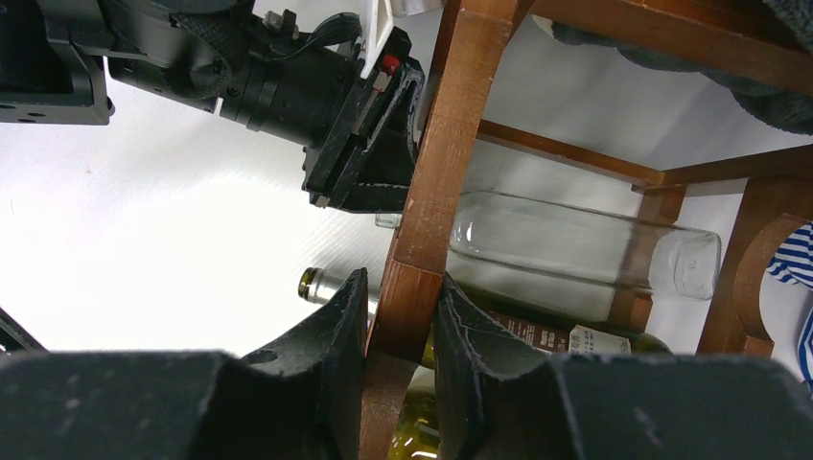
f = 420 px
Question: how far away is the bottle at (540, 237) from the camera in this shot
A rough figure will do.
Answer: 37 centimeters.

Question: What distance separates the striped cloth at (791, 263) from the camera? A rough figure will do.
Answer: 36 centimeters.

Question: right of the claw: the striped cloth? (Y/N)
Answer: Y.

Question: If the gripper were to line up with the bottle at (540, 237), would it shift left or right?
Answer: Right.

